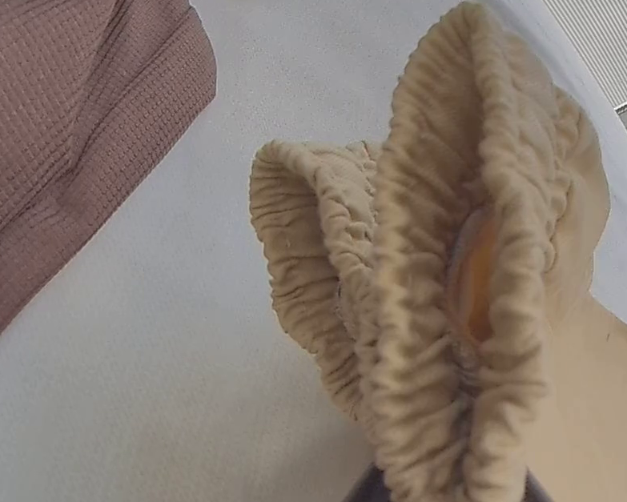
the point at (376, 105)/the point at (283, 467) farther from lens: the point at (376, 105)
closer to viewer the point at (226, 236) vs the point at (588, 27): the point at (226, 236)
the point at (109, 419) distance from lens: 113mm
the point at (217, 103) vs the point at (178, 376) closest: the point at (178, 376)
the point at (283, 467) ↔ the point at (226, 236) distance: 81mm
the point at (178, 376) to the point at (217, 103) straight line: 104mm
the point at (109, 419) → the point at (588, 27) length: 1403mm
